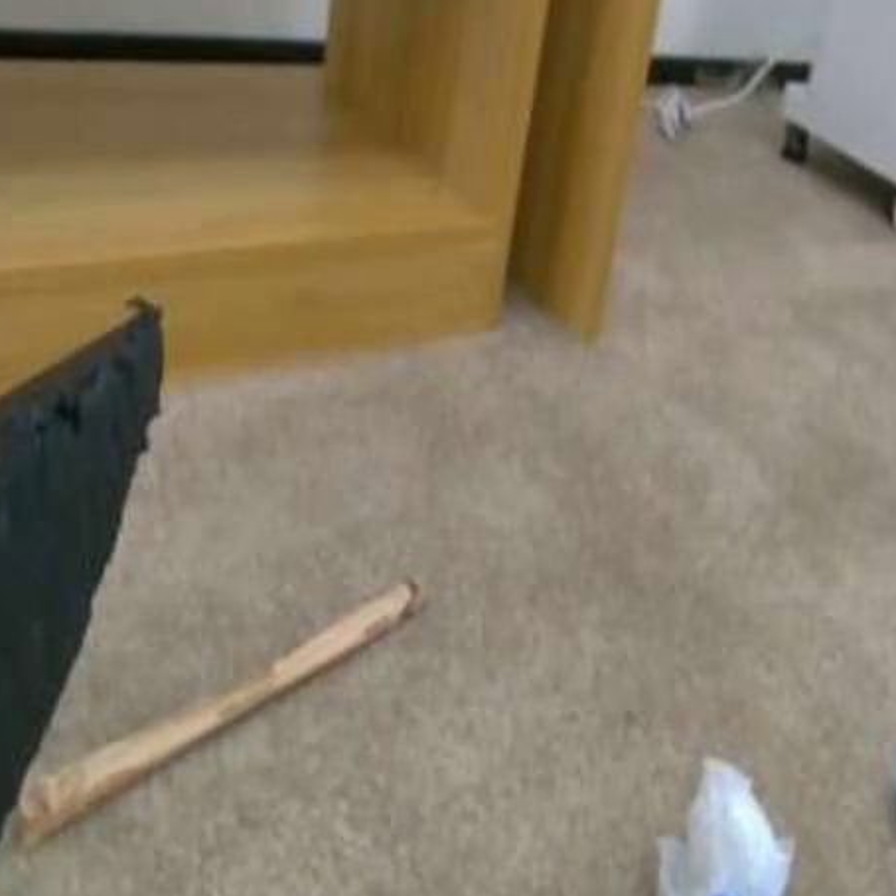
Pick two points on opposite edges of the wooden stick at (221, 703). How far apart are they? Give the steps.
True size ≈ 25.9 cm
Edge pixels: (20, 818), (420, 590)
Size in pixels = √((420 − 20)² + (818 − 590)²) = 460 px
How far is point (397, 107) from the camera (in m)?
1.079
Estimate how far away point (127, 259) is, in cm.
73.7
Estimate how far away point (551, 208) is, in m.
1.020
